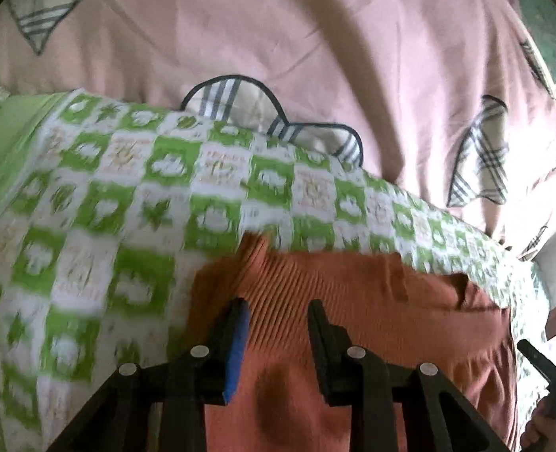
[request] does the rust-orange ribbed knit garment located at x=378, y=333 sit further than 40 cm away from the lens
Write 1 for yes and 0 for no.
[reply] 0
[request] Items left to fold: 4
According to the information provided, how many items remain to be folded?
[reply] There are 4 items left to fold.
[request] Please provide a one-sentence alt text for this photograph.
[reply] A black gripper is positioned over a crumpled reddish-brown cloth lying on patterned green-and-white bedding, with pink fabric behind it.
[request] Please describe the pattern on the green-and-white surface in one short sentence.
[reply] It has a checked pattern of green and white squares with small figures printed in them.
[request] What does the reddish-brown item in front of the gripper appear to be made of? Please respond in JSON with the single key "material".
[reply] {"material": "fabric"}
